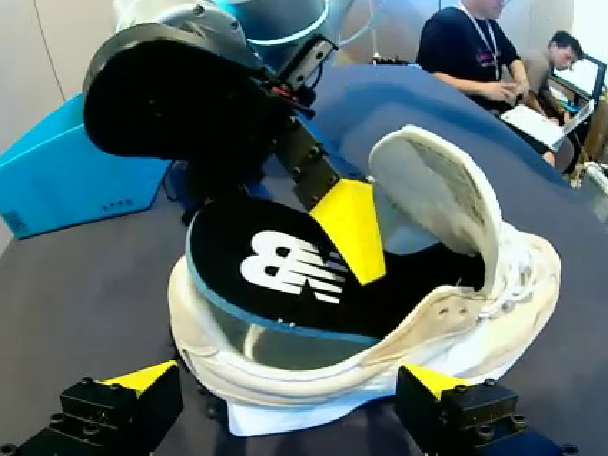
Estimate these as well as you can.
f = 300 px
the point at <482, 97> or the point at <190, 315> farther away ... point at <482, 97>
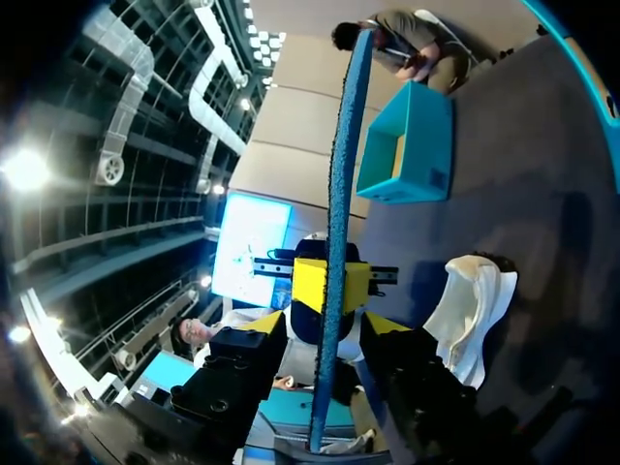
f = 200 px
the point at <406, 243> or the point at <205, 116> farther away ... point at <205, 116>
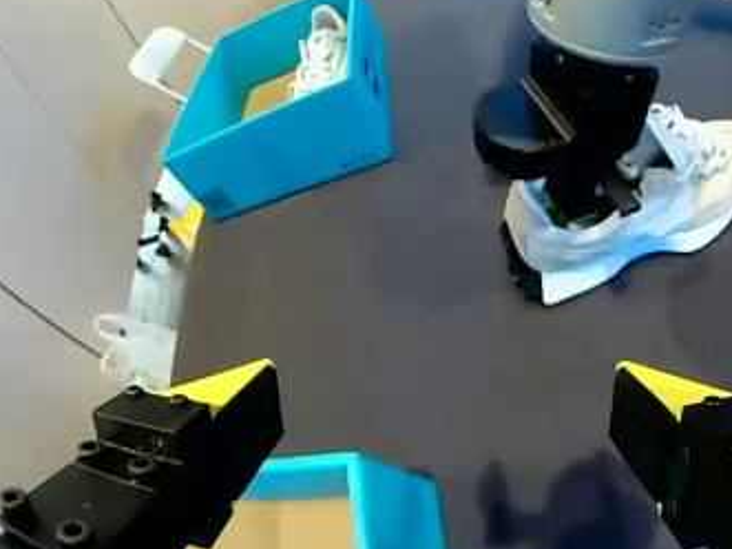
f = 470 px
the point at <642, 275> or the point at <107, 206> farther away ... point at <107, 206>
